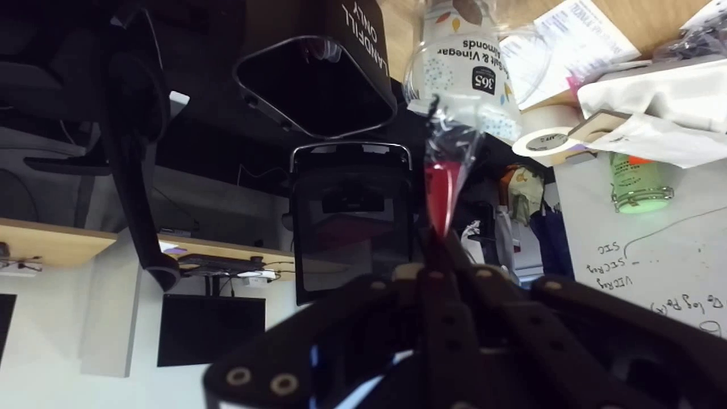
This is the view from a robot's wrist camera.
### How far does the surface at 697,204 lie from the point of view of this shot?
Approx. 34.5in

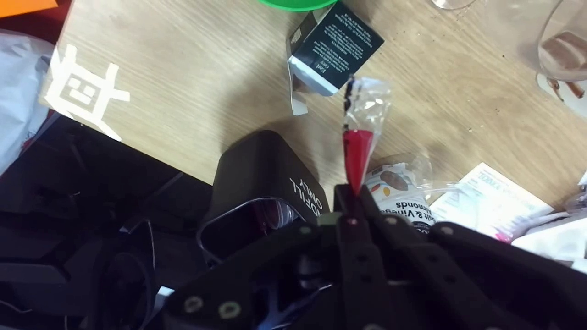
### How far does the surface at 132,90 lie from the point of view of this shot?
Approx. 17.1in

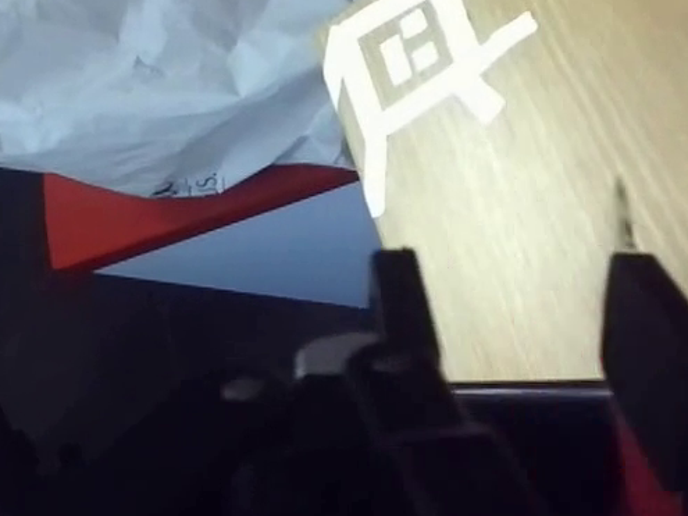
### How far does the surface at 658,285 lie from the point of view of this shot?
Approx. 6.0in

